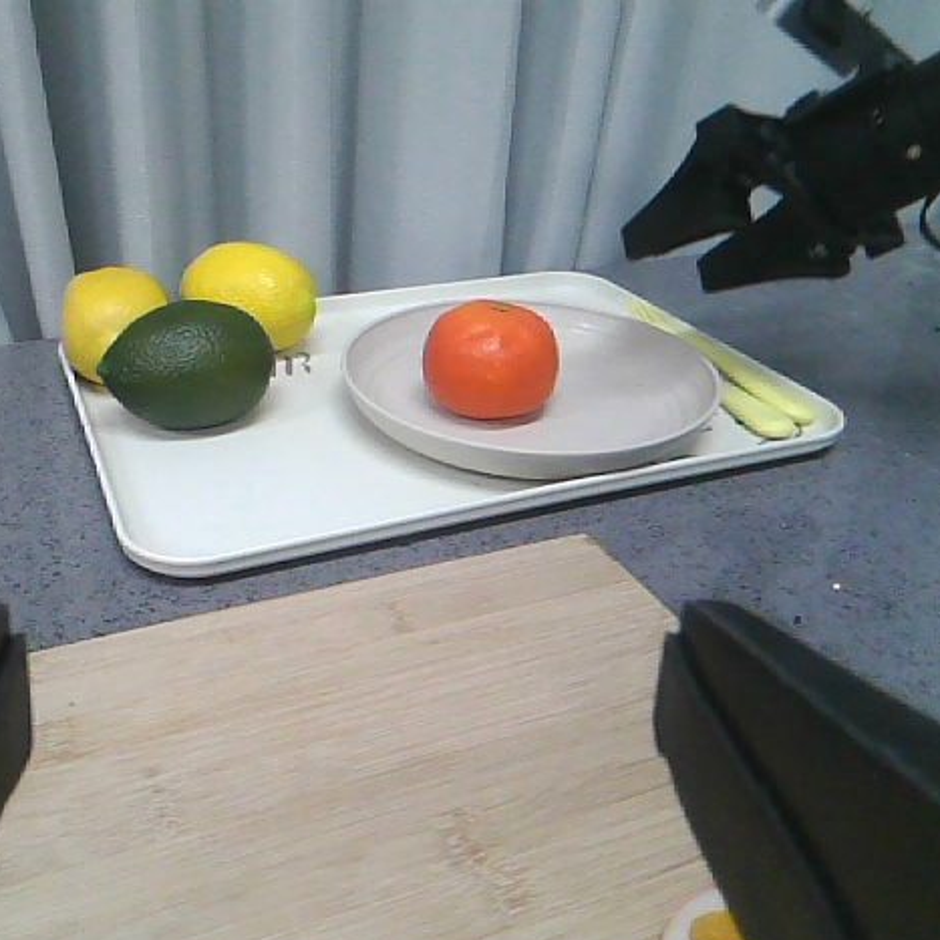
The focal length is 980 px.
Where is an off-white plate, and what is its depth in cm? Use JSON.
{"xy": [635, 397], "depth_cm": 55.3}
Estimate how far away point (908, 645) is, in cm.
37.4
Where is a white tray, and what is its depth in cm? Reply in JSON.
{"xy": [294, 482], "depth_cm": 46.5}
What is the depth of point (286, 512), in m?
0.442
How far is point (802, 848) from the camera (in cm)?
8.1
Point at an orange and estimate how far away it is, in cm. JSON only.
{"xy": [492, 357], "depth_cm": 48.3}
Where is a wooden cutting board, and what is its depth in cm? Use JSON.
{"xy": [403, 765], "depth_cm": 29.8}
